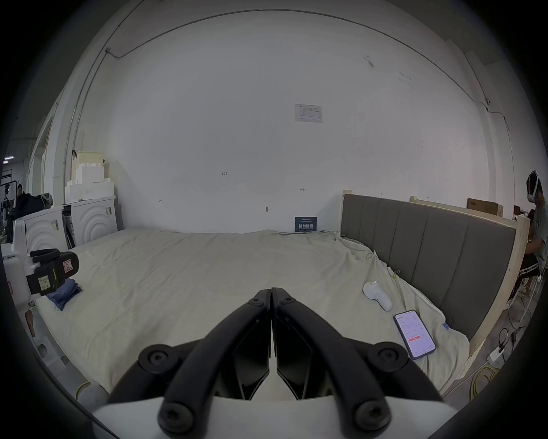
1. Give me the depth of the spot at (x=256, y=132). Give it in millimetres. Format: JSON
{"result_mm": 1142}
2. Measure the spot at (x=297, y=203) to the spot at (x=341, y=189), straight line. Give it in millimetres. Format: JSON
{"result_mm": 382}
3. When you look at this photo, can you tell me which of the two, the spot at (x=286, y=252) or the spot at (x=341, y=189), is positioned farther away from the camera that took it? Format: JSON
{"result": "spot at (x=341, y=189)"}
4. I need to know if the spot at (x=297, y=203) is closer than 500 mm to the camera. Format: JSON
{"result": false}
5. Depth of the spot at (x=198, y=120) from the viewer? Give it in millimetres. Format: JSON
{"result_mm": 1109}
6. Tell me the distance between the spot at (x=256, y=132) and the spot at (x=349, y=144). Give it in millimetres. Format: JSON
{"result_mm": 759}
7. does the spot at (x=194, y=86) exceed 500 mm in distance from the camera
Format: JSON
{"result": true}
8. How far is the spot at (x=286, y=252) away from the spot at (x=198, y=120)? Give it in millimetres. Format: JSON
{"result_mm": 1259}
